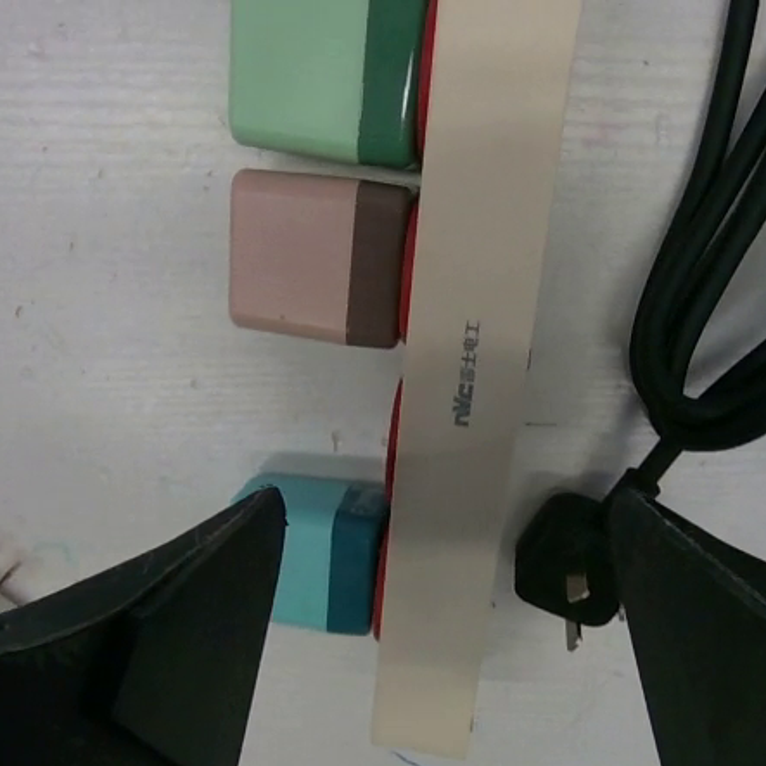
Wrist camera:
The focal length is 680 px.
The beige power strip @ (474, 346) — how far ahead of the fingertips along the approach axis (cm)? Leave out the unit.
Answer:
2.9
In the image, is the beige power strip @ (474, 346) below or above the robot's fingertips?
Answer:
above
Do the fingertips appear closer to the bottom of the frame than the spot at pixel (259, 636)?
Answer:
no
